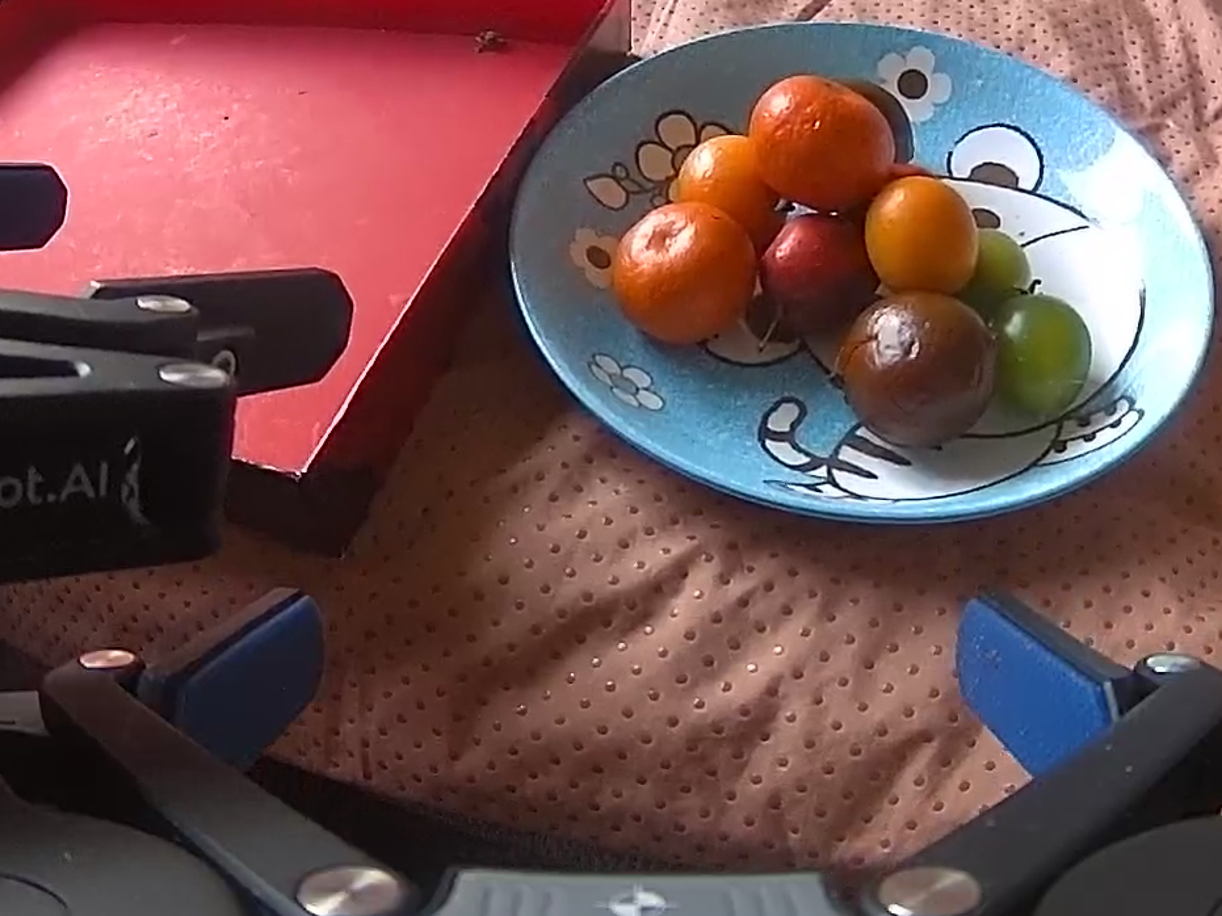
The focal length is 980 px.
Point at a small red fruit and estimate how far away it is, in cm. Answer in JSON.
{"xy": [815, 259], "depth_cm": 25.8}
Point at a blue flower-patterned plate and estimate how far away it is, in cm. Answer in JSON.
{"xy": [1104, 180], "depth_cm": 29.0}
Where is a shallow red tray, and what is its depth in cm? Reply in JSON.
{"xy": [225, 127], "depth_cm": 35.2}
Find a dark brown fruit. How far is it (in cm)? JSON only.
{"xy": [916, 370], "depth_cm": 22.7}
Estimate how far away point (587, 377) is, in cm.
24.2
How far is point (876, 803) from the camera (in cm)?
18.7
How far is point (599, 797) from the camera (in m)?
0.196
